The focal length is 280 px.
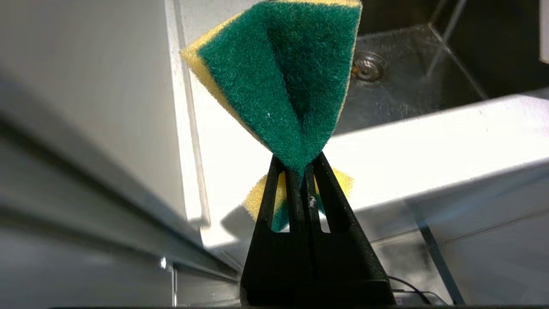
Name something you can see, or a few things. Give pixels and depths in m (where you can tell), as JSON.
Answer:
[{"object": "green-and-yellow sponge", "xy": [283, 77]}, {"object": "counter", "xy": [429, 142], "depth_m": 0.368}]

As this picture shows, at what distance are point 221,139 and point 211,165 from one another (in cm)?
4.0

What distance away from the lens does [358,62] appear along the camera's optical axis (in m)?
0.735

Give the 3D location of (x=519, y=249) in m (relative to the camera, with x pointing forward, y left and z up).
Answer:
(0.699, -0.616, -0.232)

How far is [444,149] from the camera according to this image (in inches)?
14.30

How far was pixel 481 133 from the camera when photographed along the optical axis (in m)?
0.374

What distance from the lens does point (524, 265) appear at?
2.272 feet

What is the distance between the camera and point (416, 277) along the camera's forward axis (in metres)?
1.013

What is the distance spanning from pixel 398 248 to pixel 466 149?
812 millimetres

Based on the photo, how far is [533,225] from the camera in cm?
64.4

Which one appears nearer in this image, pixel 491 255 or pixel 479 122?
pixel 479 122

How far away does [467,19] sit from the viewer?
658 millimetres

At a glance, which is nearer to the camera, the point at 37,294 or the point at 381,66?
the point at 37,294

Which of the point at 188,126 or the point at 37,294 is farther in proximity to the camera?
the point at 188,126

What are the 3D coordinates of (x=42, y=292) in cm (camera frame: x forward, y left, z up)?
(14.5, 12.4, -7.1)

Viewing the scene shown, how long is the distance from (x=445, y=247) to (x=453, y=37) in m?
0.712

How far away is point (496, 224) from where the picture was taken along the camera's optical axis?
75.0 cm

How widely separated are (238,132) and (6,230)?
0.264m
